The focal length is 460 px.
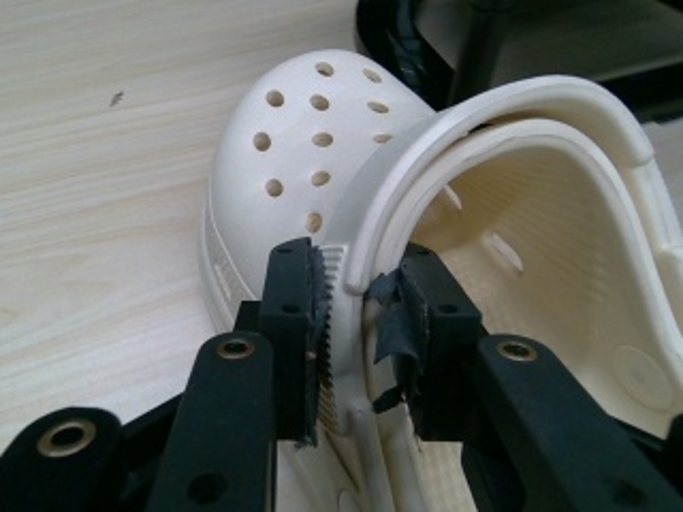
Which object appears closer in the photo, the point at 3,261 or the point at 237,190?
the point at 237,190

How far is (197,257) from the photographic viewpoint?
0.205m

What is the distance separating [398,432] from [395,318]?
0.020 metres

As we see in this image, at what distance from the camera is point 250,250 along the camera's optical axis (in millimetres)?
133

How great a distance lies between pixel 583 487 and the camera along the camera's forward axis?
0.049 m

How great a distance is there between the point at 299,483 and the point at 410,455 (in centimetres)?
6.9

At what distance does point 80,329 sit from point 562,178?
182 millimetres

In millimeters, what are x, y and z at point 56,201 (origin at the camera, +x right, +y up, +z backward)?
(-147, 28, -228)

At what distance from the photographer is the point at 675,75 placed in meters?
0.270

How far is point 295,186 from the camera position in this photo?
0.436 ft

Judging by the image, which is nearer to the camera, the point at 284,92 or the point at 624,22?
the point at 284,92

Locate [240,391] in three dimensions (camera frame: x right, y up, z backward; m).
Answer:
(-0.014, -0.018, -0.061)

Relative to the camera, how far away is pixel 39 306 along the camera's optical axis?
0.191m

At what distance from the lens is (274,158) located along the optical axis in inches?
5.73

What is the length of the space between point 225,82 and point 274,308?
9.93 inches

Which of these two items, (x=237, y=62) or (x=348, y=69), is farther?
(x=237, y=62)

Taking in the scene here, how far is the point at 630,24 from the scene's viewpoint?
32.9 centimetres

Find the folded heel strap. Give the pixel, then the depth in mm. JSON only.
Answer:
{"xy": [500, 118], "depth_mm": 95}
